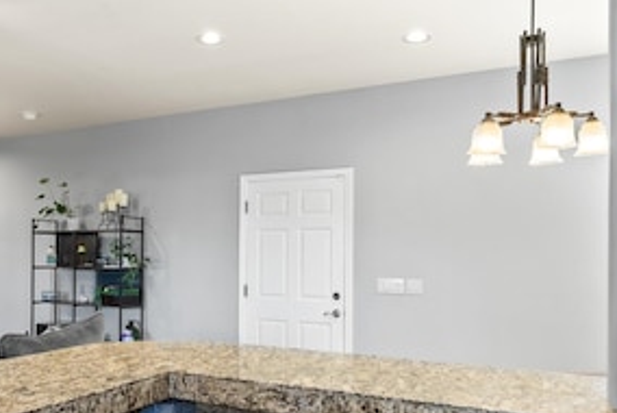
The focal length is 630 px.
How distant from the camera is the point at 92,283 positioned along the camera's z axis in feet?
19.8

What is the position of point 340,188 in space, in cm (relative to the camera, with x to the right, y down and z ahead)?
(23, -14, 509)

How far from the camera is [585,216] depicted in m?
4.34

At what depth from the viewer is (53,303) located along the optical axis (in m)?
6.10

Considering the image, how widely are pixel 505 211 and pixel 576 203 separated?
44 cm

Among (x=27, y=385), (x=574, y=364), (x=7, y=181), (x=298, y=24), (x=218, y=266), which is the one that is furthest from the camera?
(x=7, y=181)

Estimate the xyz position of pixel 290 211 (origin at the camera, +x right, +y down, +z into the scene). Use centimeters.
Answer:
(-17, 5, 525)

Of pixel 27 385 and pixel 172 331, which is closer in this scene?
pixel 27 385

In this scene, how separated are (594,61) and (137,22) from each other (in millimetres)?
2967

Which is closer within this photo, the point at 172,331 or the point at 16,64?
the point at 16,64

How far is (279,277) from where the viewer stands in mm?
5237

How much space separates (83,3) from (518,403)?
2.91 metres

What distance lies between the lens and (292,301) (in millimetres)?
5177

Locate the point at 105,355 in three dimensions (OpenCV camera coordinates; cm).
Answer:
(-52, 38, 154)

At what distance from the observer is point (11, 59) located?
4063mm

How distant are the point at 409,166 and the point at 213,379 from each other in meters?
3.73

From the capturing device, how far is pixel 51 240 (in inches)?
249

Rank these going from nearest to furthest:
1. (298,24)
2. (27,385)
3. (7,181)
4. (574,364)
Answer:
(27,385) → (298,24) → (574,364) → (7,181)

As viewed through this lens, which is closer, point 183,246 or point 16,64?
point 16,64

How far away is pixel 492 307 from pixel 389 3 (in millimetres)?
2285

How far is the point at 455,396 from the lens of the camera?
119 centimetres

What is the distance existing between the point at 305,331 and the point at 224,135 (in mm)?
1840

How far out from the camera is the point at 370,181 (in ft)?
16.4
